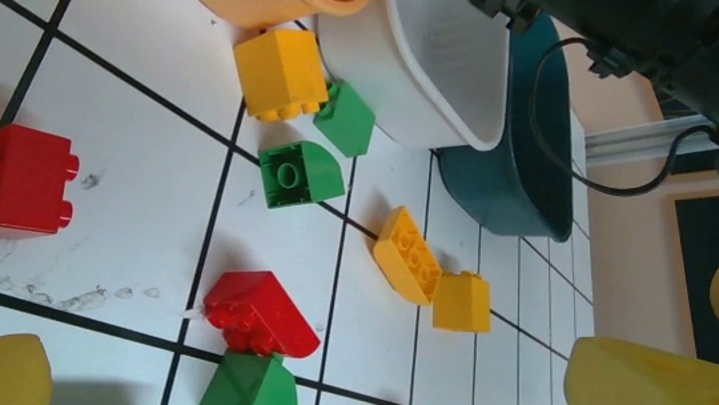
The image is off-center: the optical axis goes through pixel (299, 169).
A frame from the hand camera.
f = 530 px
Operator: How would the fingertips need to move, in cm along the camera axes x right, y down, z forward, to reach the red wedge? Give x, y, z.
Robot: (-1.7, 2.7, 13.1)
